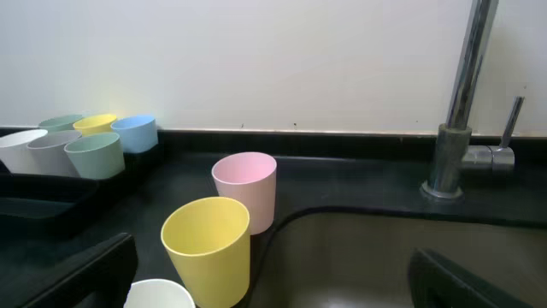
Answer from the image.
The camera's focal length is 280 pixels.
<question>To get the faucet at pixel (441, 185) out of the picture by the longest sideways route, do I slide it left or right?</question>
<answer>left</answer>
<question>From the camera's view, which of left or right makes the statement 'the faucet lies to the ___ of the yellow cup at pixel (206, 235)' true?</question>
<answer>right</answer>
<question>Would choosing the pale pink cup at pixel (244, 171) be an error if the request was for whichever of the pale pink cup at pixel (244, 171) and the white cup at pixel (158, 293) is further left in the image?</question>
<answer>yes</answer>
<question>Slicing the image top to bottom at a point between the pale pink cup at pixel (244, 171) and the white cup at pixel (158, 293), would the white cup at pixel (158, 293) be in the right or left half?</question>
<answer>left</answer>
